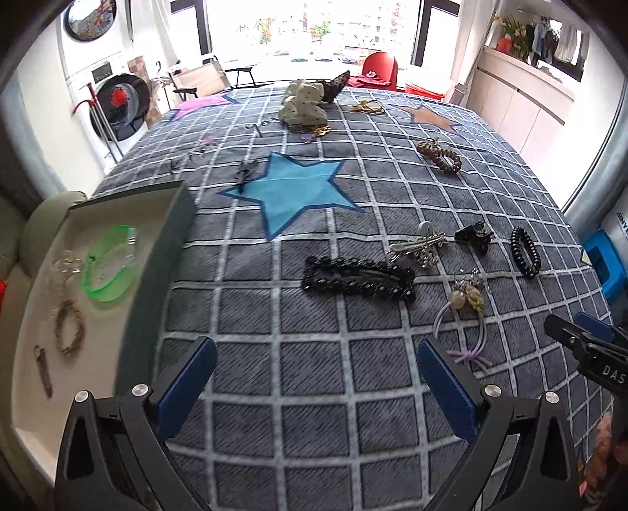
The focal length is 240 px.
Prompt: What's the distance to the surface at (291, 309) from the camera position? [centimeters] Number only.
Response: 15.9

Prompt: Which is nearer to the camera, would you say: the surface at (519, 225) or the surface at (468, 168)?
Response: surface at (519, 225)

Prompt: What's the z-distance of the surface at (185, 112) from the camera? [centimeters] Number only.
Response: 38.5

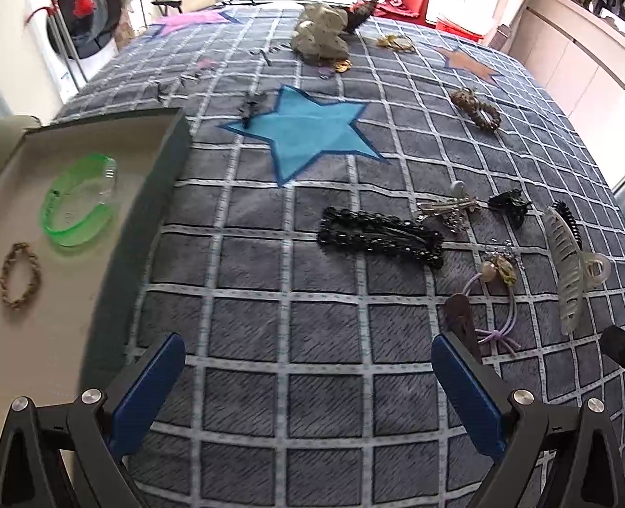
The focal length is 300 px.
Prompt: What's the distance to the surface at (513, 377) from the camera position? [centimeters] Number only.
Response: 14.5

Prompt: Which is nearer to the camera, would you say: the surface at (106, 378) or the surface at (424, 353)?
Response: surface at (106, 378)

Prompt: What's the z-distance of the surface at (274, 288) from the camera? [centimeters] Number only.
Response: 16.4

